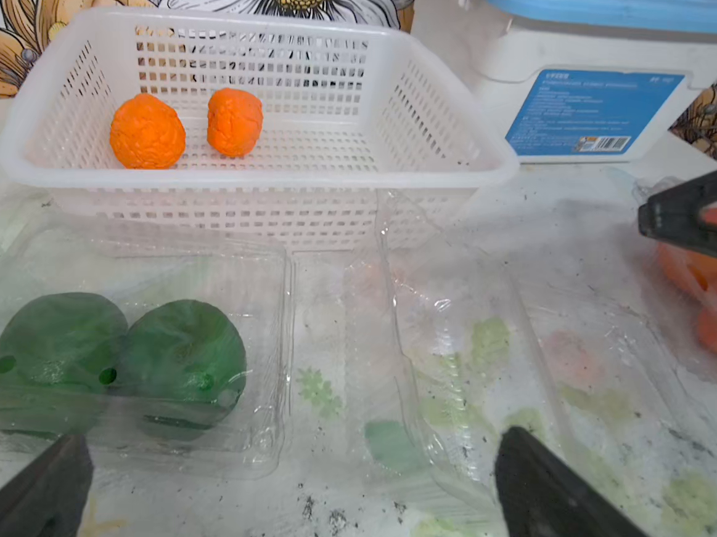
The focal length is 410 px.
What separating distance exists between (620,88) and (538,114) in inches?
3.55

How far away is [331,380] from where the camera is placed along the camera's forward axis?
11.15 inches

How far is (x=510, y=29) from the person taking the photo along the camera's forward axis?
0.374 metres

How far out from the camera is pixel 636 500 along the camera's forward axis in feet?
0.940

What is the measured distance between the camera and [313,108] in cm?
46.8

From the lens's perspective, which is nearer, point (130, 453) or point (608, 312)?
point (130, 453)

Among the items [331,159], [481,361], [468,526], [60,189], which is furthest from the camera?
[331,159]

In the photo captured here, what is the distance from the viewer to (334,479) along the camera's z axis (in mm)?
247

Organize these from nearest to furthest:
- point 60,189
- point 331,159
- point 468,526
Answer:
point 60,189
point 468,526
point 331,159

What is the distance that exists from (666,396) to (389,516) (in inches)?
8.92

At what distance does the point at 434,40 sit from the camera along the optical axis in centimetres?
48.2

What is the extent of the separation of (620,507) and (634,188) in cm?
36.3

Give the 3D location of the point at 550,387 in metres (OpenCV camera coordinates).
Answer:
(0.127, 0.073, 0.316)

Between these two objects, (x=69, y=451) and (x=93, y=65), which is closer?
(x=69, y=451)

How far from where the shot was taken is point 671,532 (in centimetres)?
28.1

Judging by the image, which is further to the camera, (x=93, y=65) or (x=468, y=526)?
(x=93, y=65)

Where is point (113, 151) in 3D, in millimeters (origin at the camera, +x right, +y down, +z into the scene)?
(-222, -99, 339)

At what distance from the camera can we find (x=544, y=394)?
0.317 meters

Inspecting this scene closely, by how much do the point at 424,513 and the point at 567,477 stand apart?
7.27 inches

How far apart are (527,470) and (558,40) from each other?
406mm

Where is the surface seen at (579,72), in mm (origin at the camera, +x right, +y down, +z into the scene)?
(216, -186, 431)

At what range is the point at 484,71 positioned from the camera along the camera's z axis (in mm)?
410

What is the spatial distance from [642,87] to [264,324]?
463 millimetres
